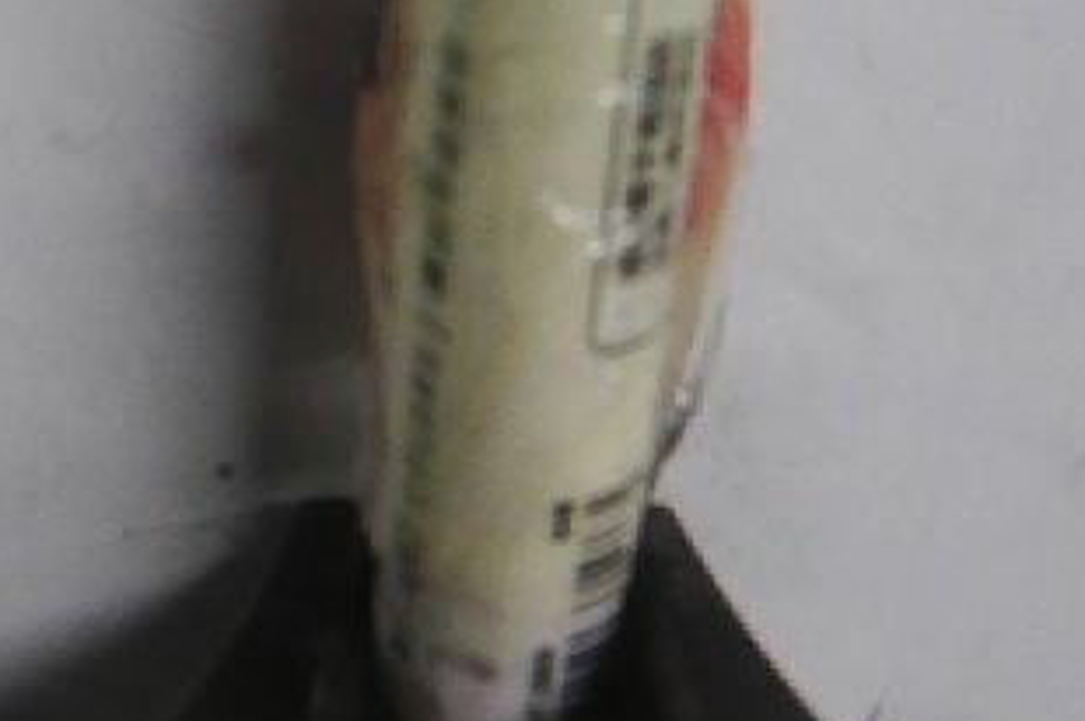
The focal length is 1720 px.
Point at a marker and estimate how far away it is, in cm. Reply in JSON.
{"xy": [575, 71], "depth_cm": 7.7}
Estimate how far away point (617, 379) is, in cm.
8.3
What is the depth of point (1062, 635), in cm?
13.0
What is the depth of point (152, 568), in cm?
11.0
